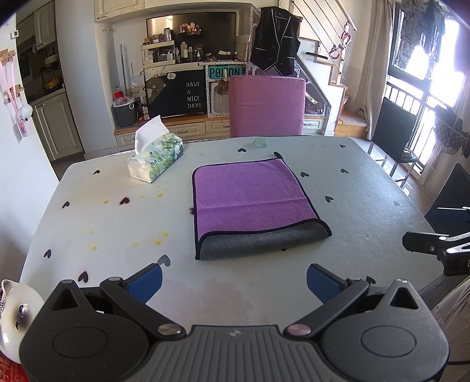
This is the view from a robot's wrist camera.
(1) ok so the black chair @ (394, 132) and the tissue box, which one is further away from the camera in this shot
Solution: The black chair, I'd say.
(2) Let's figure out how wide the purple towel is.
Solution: That'd be about 29.7 centimeters.
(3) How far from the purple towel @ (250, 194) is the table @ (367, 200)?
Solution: Best guess: 35.3 centimeters.
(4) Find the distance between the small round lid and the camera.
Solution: Around 73.6 centimeters.
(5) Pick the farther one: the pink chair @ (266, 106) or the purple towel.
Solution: The farther one is the pink chair.
